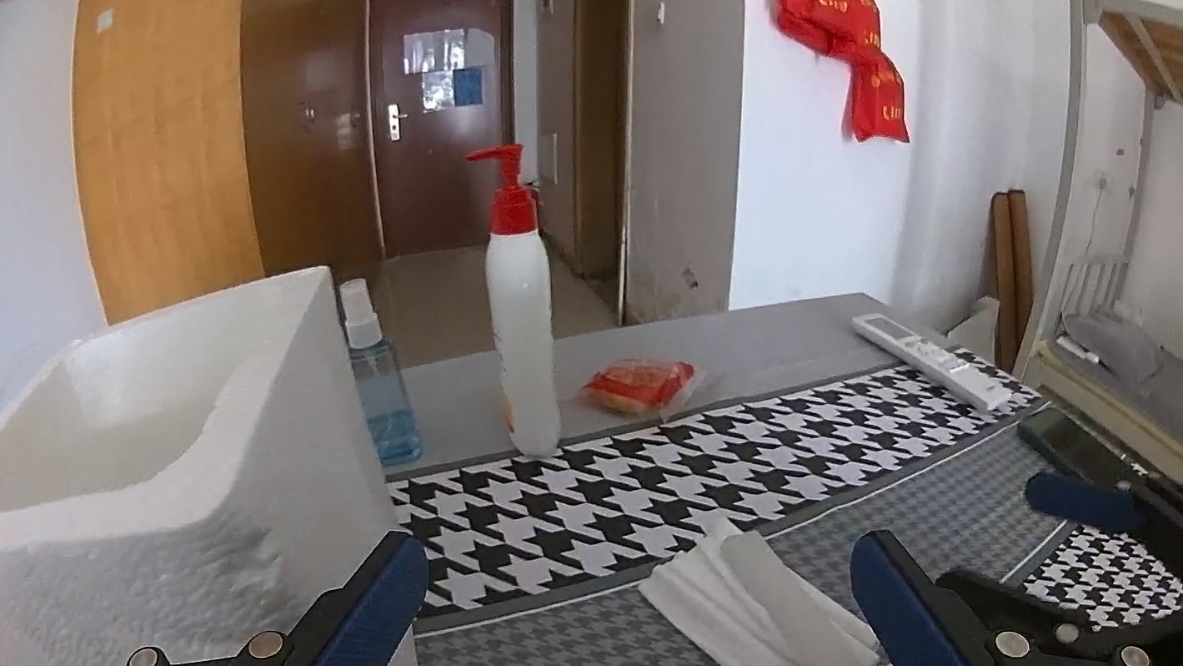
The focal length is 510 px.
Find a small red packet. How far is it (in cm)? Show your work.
Location: (626, 385)
Opposite edges: (583, 387), (692, 387)
Apparent span = 692 − 583 = 109 px
Actual span ≈ 8.3 cm
Depth = focal length × actual span ÷ apparent span = 510 × 8.3 ÷ 109 = 38.8 cm
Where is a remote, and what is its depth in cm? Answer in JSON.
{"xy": [955, 374], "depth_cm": 41.2}
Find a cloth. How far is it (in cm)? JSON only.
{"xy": [802, 653], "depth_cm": 20.2}
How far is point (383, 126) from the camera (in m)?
2.918
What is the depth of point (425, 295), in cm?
272.4
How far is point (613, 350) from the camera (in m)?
0.478
